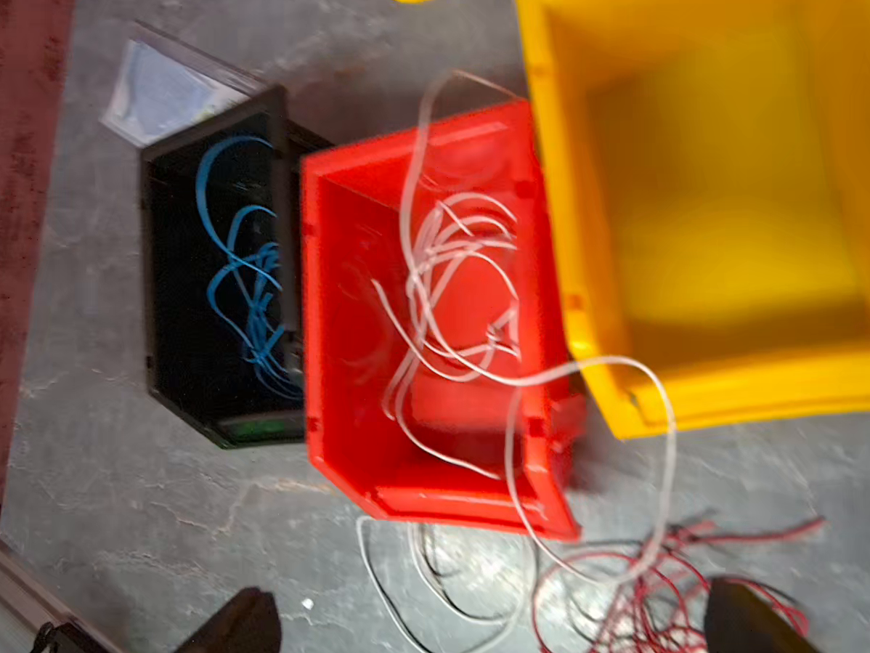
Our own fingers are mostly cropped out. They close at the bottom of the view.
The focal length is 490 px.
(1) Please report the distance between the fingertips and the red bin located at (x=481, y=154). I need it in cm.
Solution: 18.3 centimeters
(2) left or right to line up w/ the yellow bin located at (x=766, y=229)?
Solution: right
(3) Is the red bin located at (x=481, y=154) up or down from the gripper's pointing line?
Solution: up
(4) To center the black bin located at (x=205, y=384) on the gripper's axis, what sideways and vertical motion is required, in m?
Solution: left: 0.182 meters; down: 0.079 meters
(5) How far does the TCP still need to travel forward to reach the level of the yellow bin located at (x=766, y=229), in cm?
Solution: 16.2 centimeters
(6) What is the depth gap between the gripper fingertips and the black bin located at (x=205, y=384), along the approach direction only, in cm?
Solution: 20.6 centimeters
